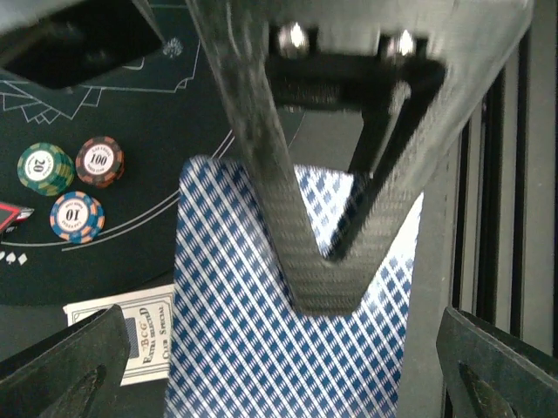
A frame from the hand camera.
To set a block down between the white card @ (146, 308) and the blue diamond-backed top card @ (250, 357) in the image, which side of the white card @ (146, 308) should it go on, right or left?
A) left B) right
B
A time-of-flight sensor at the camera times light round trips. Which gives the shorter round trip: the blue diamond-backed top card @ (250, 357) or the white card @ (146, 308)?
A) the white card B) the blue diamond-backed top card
B
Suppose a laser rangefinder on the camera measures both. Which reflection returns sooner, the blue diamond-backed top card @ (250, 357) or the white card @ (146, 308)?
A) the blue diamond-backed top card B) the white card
A
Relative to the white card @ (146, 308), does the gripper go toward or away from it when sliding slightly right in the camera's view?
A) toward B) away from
B
